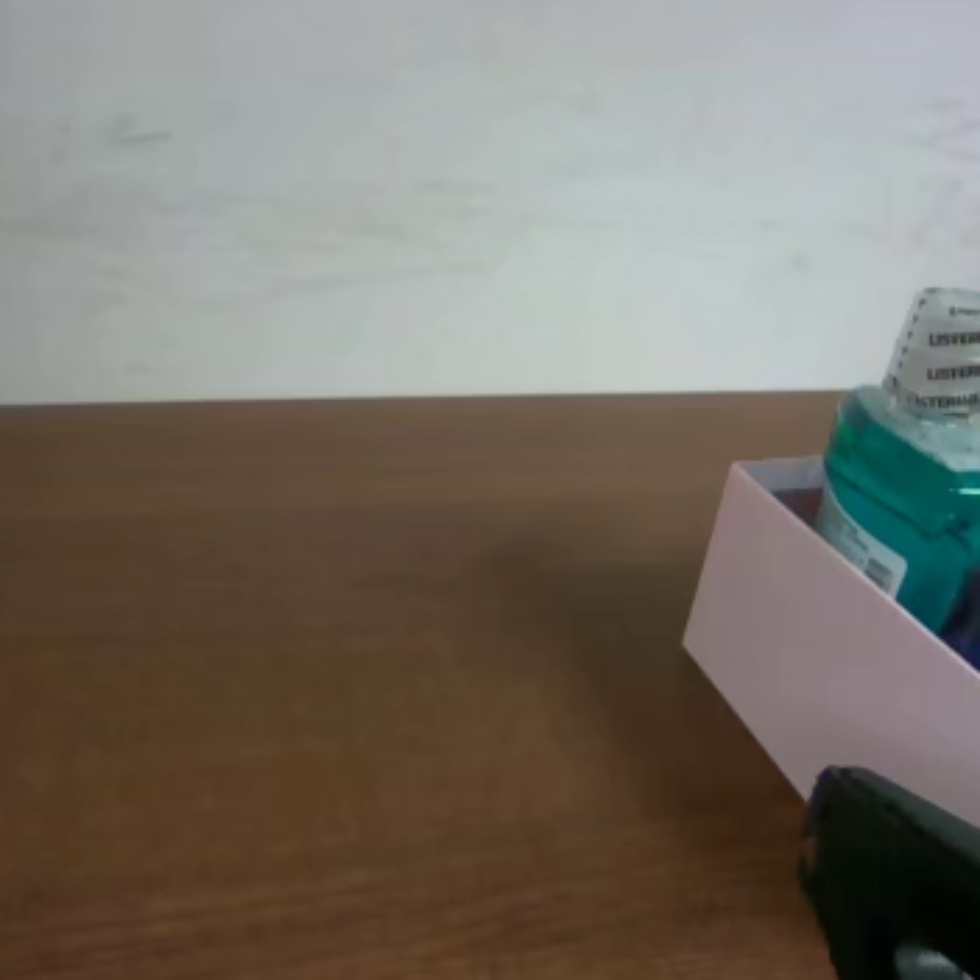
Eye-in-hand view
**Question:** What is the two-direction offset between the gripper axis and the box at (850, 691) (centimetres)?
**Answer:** Move 15.7 cm right and 11.9 cm down.

